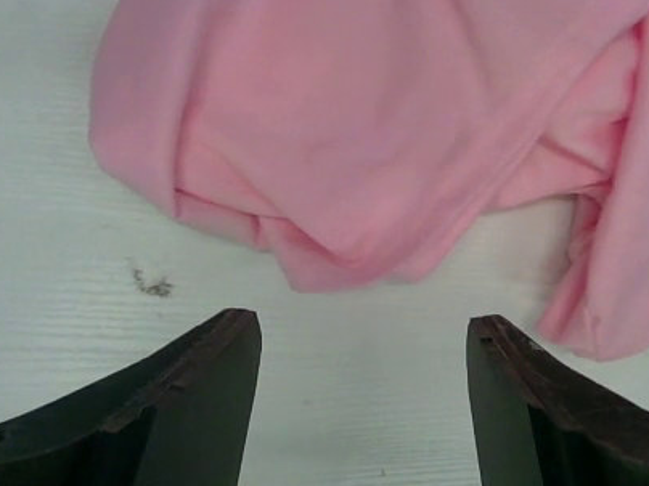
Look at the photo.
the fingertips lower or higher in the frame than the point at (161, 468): higher
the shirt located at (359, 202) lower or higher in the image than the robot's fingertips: higher
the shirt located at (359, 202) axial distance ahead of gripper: 9.1 centimetres
